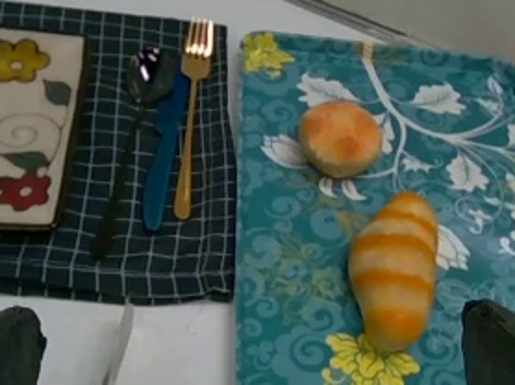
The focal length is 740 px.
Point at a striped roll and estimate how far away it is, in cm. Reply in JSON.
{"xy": [393, 250], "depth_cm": 48.1}
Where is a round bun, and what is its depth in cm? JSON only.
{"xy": [339, 134], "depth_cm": 54.7}
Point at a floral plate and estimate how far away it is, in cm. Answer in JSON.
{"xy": [467, 145], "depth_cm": 61.6}
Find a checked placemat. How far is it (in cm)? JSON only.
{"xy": [184, 263], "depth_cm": 49.4}
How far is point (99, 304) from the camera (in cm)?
46.9
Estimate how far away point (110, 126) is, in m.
0.56
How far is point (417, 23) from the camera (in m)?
0.72
